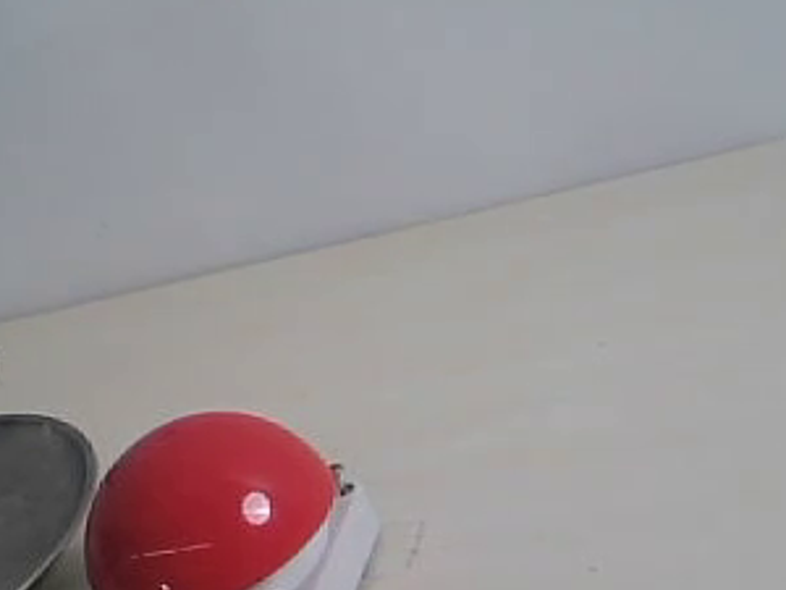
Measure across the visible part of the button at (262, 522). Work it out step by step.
True size ≈ 10.4 cm
Edge pixels: (88, 583), (363, 488)
Apparent size = √((363 − 88)² + (583 − 488)²) = 291 px
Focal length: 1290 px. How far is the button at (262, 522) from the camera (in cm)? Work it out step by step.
Depth = focal length × true size ÷ apparent size = 1290 × 10.4 ÷ 291 = 46.1 cm
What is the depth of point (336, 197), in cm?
71.6
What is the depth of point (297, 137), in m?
0.700
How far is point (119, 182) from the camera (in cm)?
74.1
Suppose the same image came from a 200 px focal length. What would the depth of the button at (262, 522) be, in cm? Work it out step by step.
Depth = focal length × true size ÷ apparent size = 200 × 10.4 ÷ 291 = 7.1 cm
